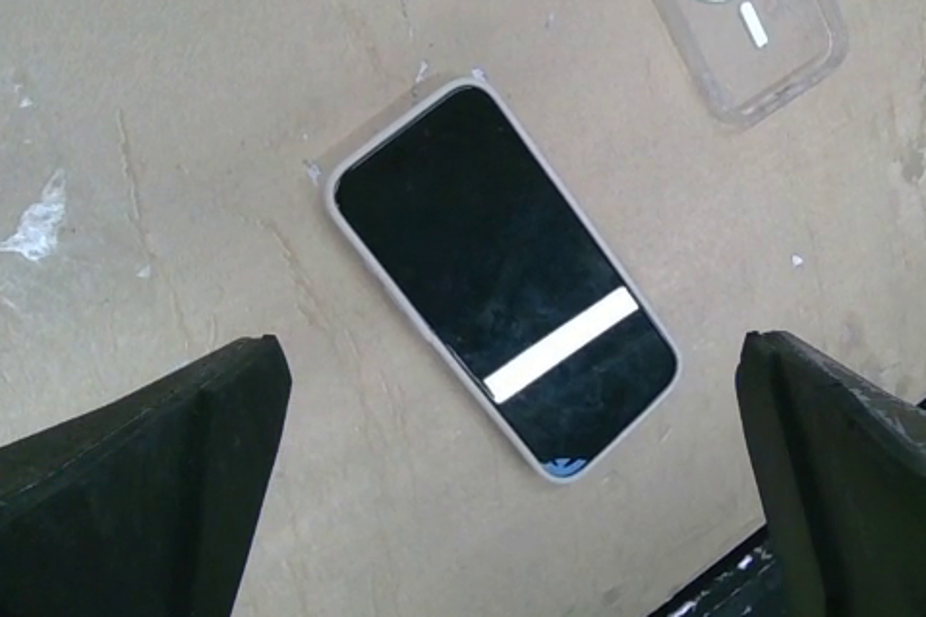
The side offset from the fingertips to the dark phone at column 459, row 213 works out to 2.8 centimeters left.
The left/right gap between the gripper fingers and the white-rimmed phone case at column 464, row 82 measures 2.6 centimeters left.
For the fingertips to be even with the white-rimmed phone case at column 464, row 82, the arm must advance 15.6 centimeters.
